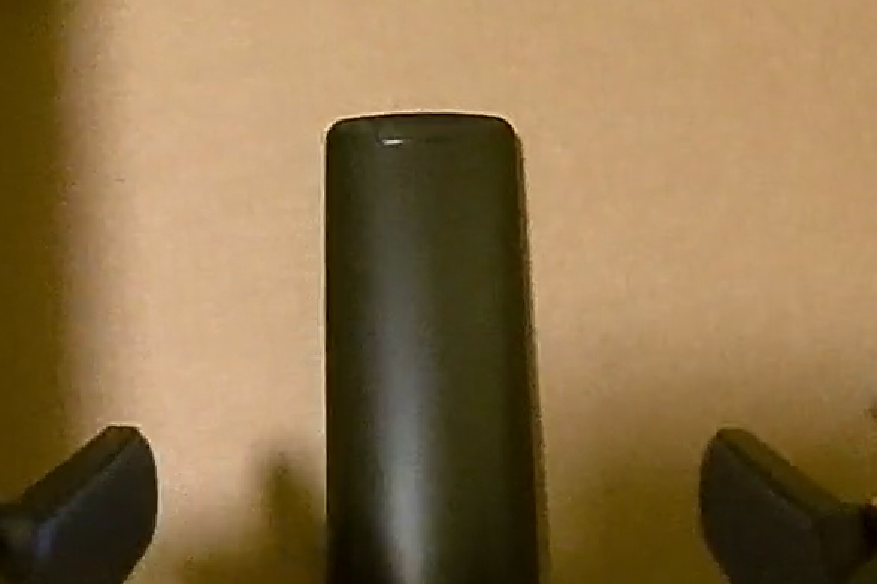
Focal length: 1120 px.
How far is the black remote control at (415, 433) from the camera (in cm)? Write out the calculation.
True size ≈ 4.0 cm
Opposite edges: (324, 435), (537, 432)
Apparent size = √((537 - 324)² + (435 - 432)²) = 213 px
Depth = focal length × true size / apparent size = 1120 × 4.0 / 213 = 21.0 cm
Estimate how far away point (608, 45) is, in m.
0.242
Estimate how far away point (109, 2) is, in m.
0.240
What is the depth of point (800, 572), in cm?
10.7
